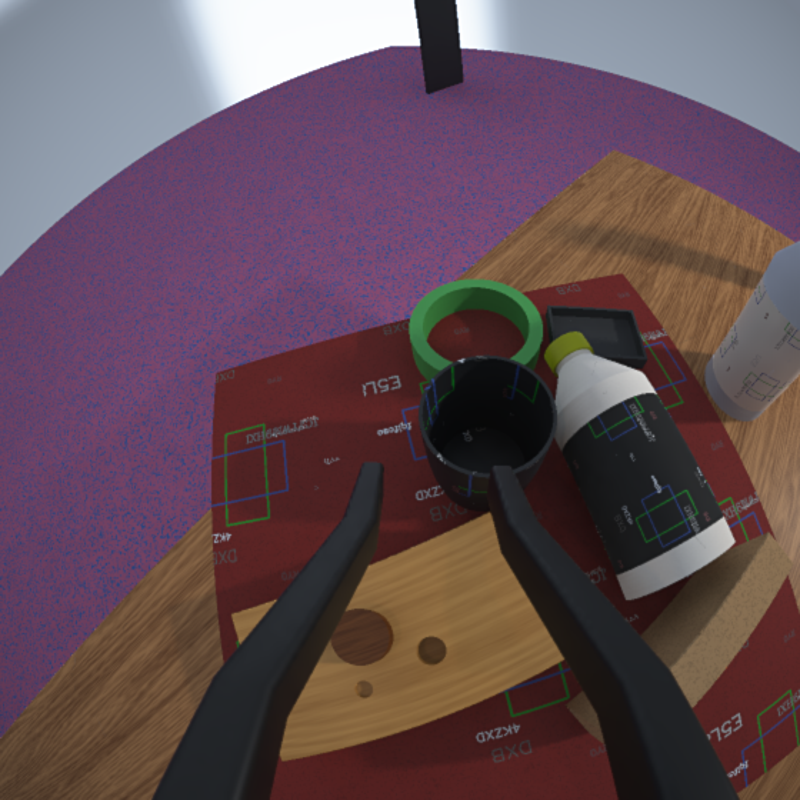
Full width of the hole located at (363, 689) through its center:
9 millimetres
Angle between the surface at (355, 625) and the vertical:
90°
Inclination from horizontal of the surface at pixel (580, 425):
55°
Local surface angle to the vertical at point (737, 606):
90°
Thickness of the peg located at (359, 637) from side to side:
28 millimetres
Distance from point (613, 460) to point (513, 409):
70 millimetres
